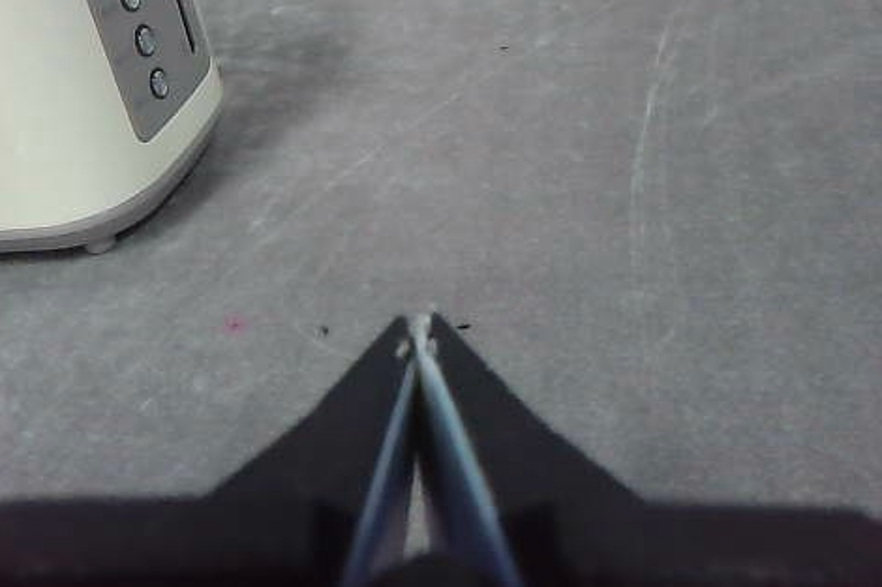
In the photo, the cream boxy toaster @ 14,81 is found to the left of the gripper.
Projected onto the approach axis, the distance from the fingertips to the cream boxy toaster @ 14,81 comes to 21.4 centimetres.
